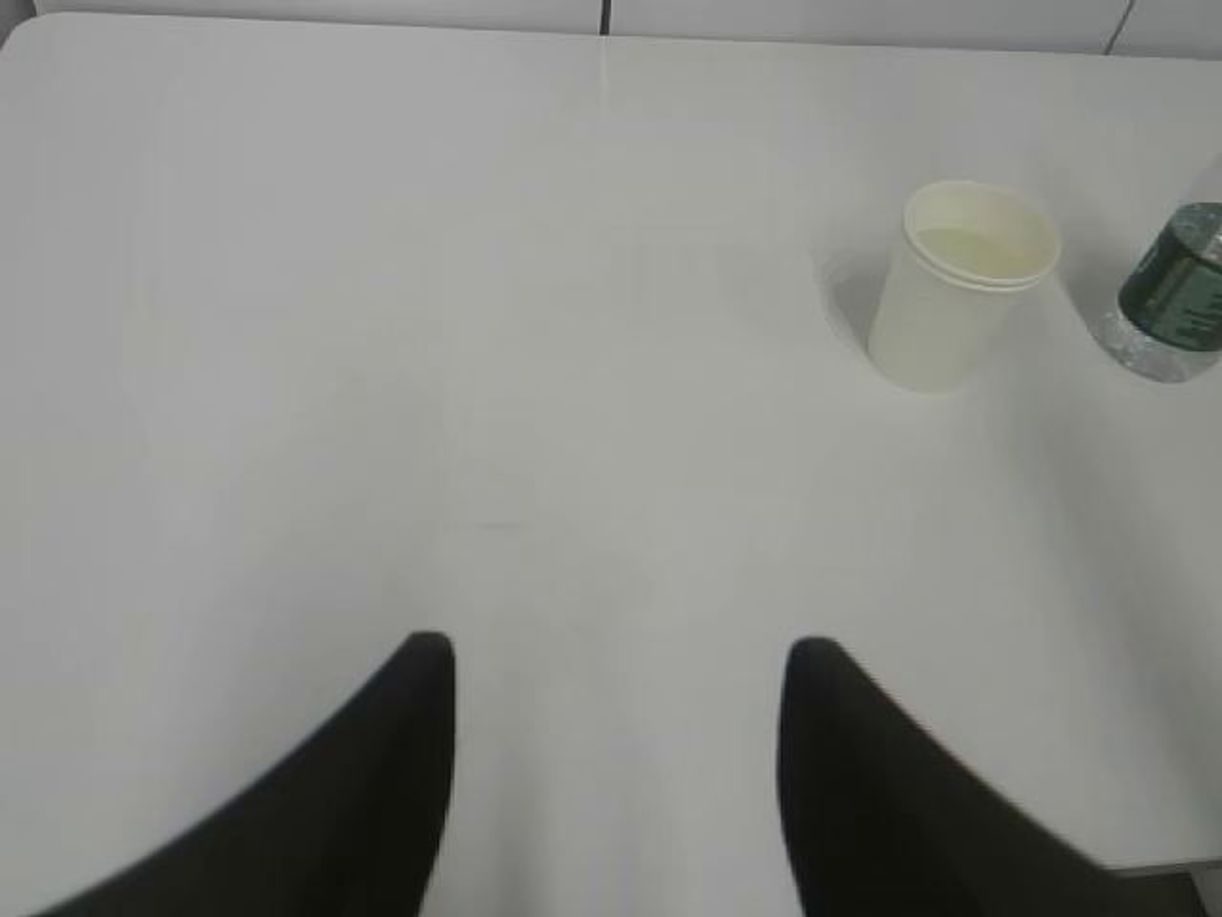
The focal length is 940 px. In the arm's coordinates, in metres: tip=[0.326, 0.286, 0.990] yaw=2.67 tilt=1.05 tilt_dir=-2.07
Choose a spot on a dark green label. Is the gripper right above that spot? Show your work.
Dark green label: pixel (1169, 297)
Spot straight below the gripper: below the picture
Error right in the picture ≈ 0.280 m
Error up in the picture ≈ 0.294 m
Picture right, in the arm's axes = (cos(yaw), sin(yaw)) = (cos(2.67), sin(2.67)) = (-0.891, 0.454)
Picture up, in the arm's axes = (-sin(yaw), cos(yaw)) = (-0.454, -0.891)
Move = error right * picture right + error up * picture up = 0.280 * (-0.891, 0.454) + 0.294 * (-0.454, -0.891) = (-0.383, -0.135) m
New position = tip + move = (0.326, 0.286) + (-0.383, -0.135) = (-0.057, 0.151) m
Length of the move = sqrt((-0.383)^2 + (-0.135)^2) = 0.406 m
Lined up (within 0.02 m)? 0.406 >= 0.02, so no
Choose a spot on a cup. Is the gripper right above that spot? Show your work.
Cup: pixel (978, 247)
Spot straight below the gripper: below the picture
Error right in the picture ≈ 0.182 m
Error up in the picture ≈ 0.305 m
Picture right, in the arm's axes = (cos(yaw), sin(yaw)) = (cos(2.67), sin(2.67)) = (-0.891, 0.454)
Picture up, in the arm's axes = (-sin(yaw), cos(yaw)) = (-0.454, -0.891)
Move = error right * picture right + error up * picture up = 0.182 * (-0.891, 0.454) + 0.305 * (-0.454, -0.891) = (-0.301, -0.189) m
New position = tip + move = (0.326, 0.286) + (-0.301, -0.189) = (0.025, 0.097) m
Length of the move = sqrt((-0.301)^2 + (-0.189)^2) = 0.355 m
Lined up (within 0.02 m)? 0.355 >= 0.02, so no
